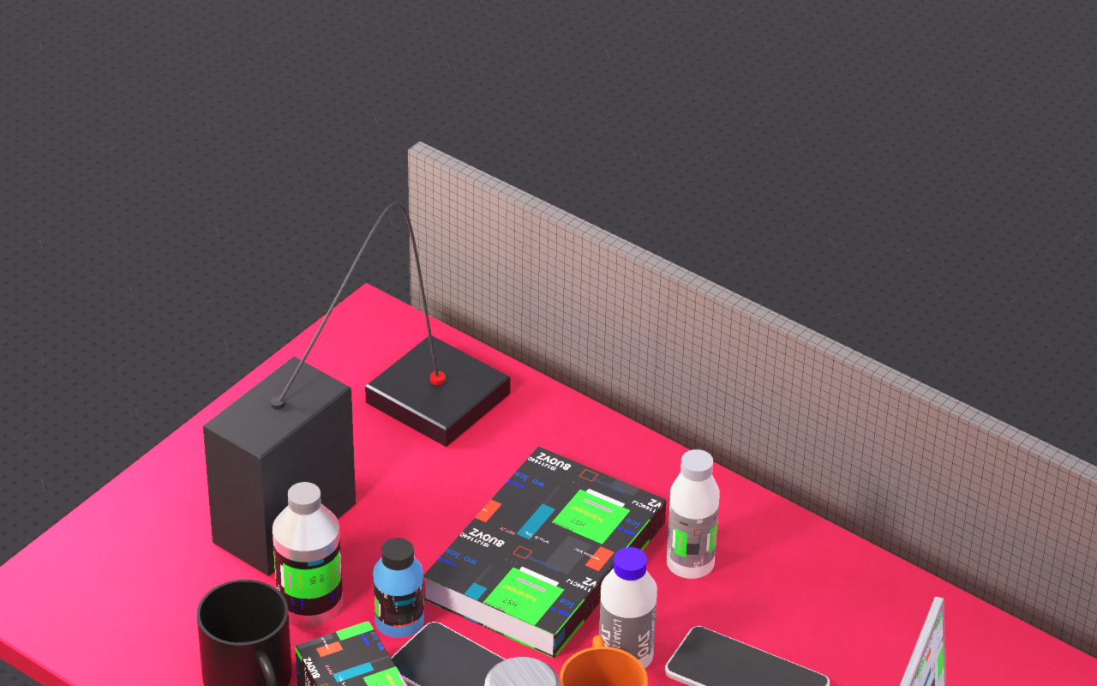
How far from the camera would you say the phone near (734, 664) is? [m] A rough figure will do.
~2.7 m.
Between pixel (433, 255) and the bottle near (629, 605), which is at greater depth?
Pixel (433, 255).
Say the depth of the book near (542, 550). [m] A rough figure will do.
~2.8 m.
What's the distance to pixel (732, 449) from the camera position? [m] A rough figure will do.
~3.0 m.
Depth estimate for pixel (655, 609), please. [m] A rough figure will do.
~2.7 m.
